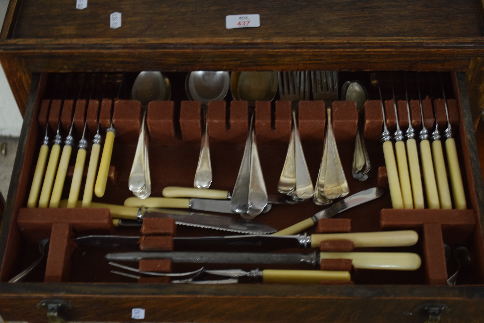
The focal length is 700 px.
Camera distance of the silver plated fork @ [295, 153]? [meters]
Roughly 0.770 m.
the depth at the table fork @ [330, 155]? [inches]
I'd estimate 30.1 in.
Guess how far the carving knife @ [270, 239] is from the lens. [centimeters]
About 73.0 cm from the camera.
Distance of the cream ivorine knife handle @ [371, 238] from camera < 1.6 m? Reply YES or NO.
YES
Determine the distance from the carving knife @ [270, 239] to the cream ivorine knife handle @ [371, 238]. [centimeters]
They're about 10.3 cm apart.
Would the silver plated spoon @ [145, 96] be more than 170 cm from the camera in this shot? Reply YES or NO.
NO
